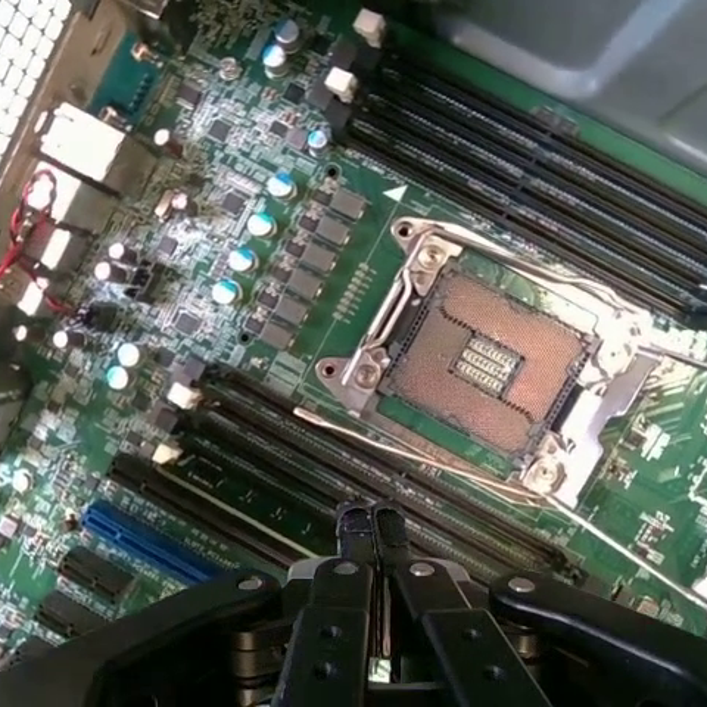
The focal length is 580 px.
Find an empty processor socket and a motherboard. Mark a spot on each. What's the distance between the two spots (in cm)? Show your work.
Empty processor socket: at (485, 361), depth ~ 20.2 cm
Motherboard: at (227, 265), depth ~ 20.8 cm
Offset in the image plane ~ 9.7 cm
Depth offset = 20.8 - 20.2 = 0.6 cm
Total distance = sqrt(offset in the image plane**2 + depth offset**2) = sqrt(9.7**2 + 0.6**2) = 9.7 cm
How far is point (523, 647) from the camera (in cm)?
9.7
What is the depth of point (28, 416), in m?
0.22
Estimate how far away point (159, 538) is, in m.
0.21
